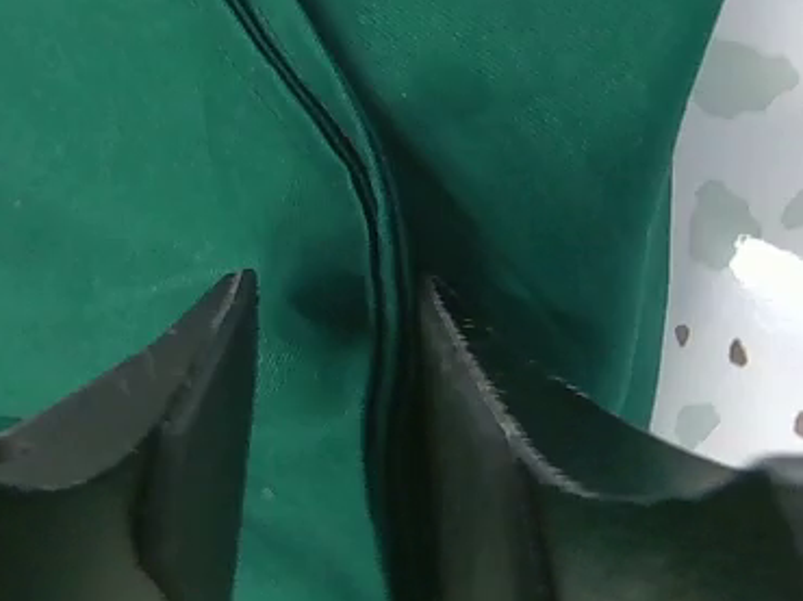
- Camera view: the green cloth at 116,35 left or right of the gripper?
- left
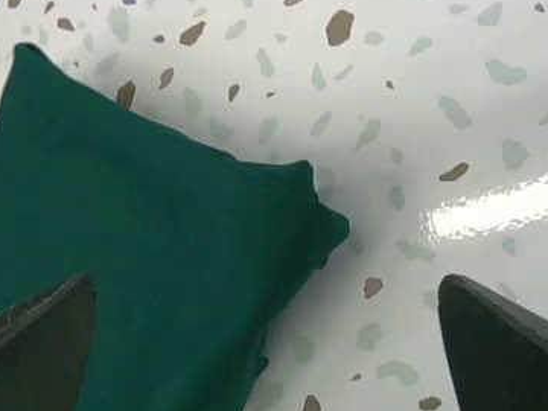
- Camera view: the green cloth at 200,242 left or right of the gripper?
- left
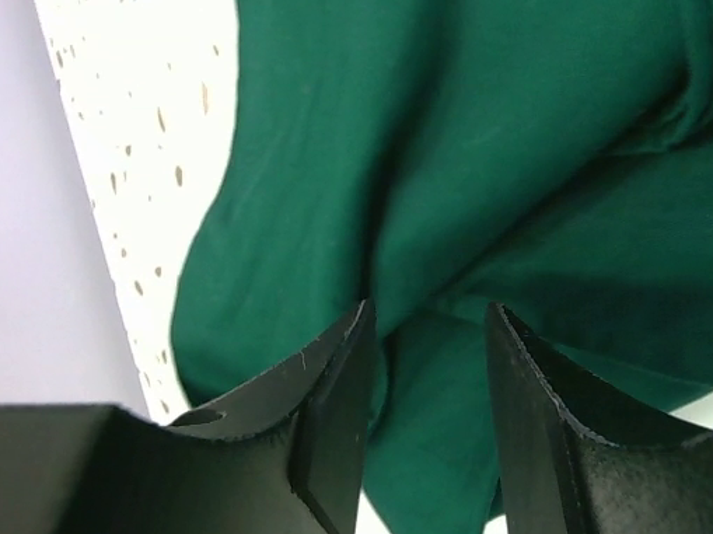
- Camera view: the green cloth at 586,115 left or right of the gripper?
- right
